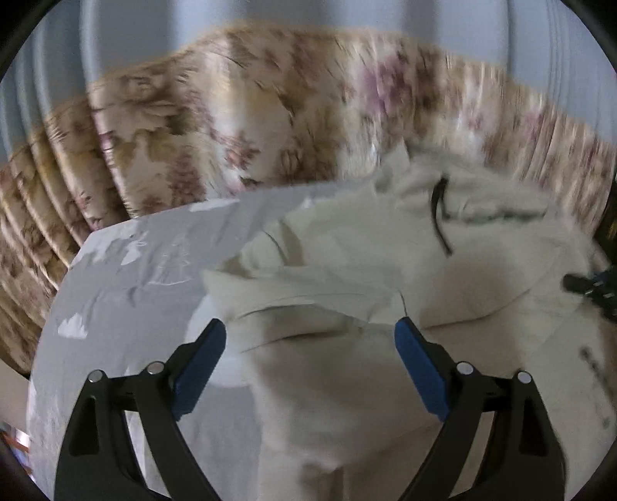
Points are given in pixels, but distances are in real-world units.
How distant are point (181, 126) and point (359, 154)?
1.129ft

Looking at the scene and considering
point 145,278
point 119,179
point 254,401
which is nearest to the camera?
point 254,401

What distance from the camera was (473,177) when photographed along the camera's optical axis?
8.92 inches

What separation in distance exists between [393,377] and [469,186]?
0.749 ft

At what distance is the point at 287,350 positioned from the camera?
14.7cm

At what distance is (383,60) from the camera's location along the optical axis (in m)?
0.278

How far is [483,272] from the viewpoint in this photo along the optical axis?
17.4cm

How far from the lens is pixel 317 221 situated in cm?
23.7

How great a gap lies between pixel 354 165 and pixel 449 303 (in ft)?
1.191

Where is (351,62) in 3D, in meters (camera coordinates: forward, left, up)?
(0.309, -0.071, 0.326)

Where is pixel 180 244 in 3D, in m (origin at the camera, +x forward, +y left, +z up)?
(0.268, 0.162, 0.010)

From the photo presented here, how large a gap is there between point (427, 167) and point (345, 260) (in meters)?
0.136

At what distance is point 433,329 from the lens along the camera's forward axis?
162 millimetres

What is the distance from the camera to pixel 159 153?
334mm

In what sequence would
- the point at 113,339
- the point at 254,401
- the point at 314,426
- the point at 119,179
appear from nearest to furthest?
the point at 314,426, the point at 254,401, the point at 113,339, the point at 119,179

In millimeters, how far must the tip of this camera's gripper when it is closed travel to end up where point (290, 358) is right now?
38

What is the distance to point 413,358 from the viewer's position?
0.086 meters

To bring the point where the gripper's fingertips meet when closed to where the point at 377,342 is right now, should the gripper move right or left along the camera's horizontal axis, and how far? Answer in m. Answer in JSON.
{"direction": "right", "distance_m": 0.048}

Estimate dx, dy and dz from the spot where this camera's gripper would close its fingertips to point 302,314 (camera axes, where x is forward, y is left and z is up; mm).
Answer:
(26, 5, -7)

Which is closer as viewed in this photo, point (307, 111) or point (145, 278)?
point (145, 278)

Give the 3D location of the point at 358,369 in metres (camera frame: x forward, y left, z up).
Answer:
(0.140, -0.032, -0.076)

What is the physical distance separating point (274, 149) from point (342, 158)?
0.577ft

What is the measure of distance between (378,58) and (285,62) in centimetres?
15.0

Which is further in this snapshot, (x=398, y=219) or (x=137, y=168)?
(x=137, y=168)

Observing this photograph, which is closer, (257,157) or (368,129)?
(257,157)

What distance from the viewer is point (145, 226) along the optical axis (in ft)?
0.999

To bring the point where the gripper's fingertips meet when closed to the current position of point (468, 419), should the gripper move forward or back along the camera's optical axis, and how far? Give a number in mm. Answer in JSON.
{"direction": "back", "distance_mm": 86}
